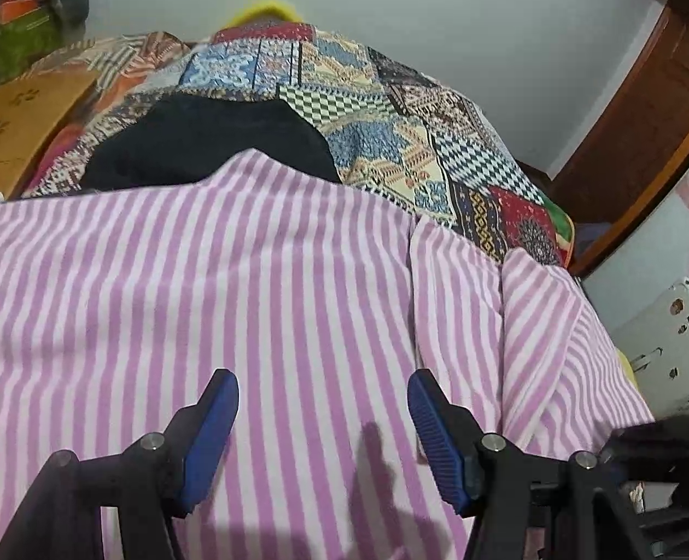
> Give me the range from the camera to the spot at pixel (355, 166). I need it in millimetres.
354 mm
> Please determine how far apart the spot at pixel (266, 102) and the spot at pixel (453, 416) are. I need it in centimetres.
45.5 cm
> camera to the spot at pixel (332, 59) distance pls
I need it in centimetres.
58.4 cm
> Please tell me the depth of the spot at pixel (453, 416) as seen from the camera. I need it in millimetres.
97 mm
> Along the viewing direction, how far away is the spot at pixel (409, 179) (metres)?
0.385 m
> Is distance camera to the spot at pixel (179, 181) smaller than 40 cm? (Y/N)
Y
